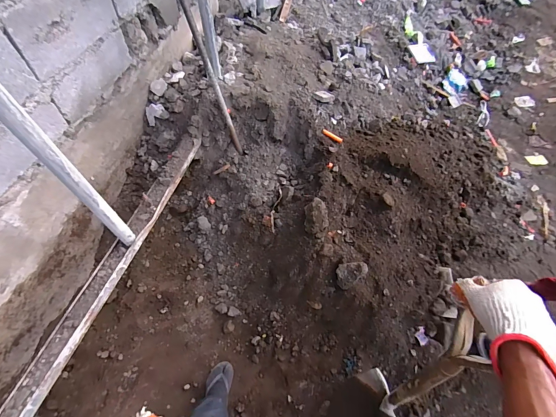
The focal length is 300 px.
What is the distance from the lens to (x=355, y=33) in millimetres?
1917

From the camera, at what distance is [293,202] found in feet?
4.376

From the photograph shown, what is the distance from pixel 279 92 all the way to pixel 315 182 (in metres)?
0.479

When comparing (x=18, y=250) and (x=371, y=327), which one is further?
(x=371, y=327)

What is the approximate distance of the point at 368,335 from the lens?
3.958ft

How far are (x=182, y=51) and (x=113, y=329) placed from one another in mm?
1382

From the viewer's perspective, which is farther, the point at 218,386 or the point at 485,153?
the point at 485,153

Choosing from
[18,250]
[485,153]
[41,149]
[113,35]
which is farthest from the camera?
[485,153]

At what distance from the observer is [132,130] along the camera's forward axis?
54.43 inches

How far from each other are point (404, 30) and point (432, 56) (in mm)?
259

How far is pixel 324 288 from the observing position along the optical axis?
121.9 centimetres

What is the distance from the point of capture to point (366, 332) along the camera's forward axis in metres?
1.207

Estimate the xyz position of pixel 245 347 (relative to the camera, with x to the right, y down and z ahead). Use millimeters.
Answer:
(-140, 592, 1286)

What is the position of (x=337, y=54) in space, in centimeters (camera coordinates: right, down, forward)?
(33.6, -87.7, 171.8)

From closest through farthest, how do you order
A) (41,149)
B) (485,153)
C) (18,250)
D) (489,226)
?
(41,149)
(18,250)
(489,226)
(485,153)

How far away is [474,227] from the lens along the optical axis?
156.5 centimetres

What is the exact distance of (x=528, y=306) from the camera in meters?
0.387

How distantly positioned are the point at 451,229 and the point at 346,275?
2.357 feet

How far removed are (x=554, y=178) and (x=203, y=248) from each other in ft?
6.866

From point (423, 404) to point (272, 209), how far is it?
0.968 metres

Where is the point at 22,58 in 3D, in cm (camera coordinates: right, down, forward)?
(-70.5, -41.3, 83.4)

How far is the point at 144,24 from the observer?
1.288m

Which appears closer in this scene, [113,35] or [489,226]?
[113,35]
